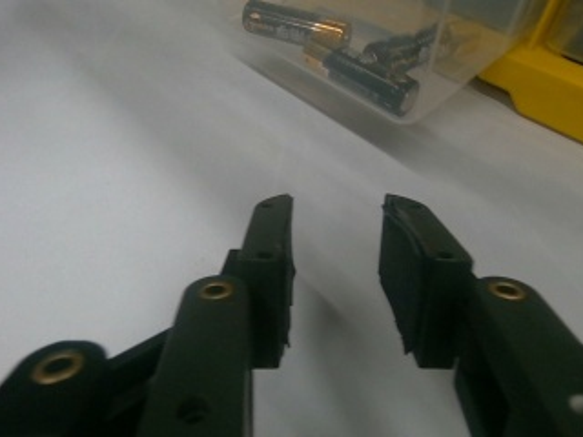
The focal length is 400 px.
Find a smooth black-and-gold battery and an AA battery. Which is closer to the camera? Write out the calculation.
Smooth black-and-gold battery: pixel (272, 20), depth ≈ 17.3 cm
AA battery: pixel (385, 86), depth ≈ 14.1 cm
Compare the depths: 14.1 < 17.3
Closer: AA battery
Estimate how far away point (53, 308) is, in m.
0.125
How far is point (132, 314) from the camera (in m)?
0.124
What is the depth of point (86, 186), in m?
0.157
